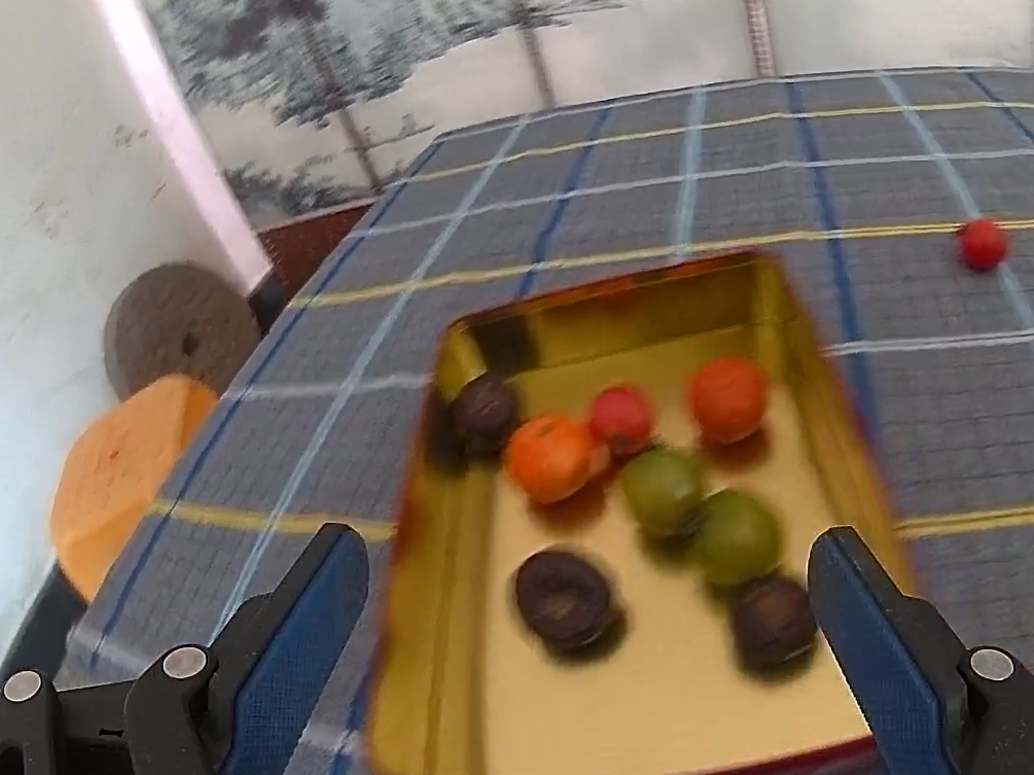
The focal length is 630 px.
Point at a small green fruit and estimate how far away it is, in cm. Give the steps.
Location: (739, 531)
Edges: (697, 562), (773, 511)
Span in the image = √((773 − 697)² + (562 − 511)²) = 92 px
Actual span ≈ 3.3 cm
Depth = focal length × actual span ÷ span in the image = 630 × 3.3 ÷ 92 = 22.6 cm
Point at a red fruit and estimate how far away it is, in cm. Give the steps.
Location: (619, 415)
Edges: (599, 440), (647, 400)
Span in the image = √((647 − 599)² + (440 − 400)²) = 62 px
Actual span ≈ 2.8 cm
Depth = focal length × actual span ÷ span in the image = 630 × 2.8 ÷ 62 = 28.5 cm
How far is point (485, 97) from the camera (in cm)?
126.8
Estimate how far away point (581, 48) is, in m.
1.11
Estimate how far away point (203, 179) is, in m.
1.51
